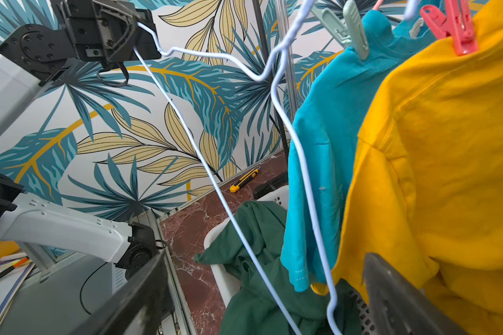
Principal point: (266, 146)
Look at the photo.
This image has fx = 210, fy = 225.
> Give the pale teal clothespin's location relative to the fingertip point as (x, y, z) in cm; axes follow the camera with x forward, y left, z up.
[9.6, -7.5, 14.4]
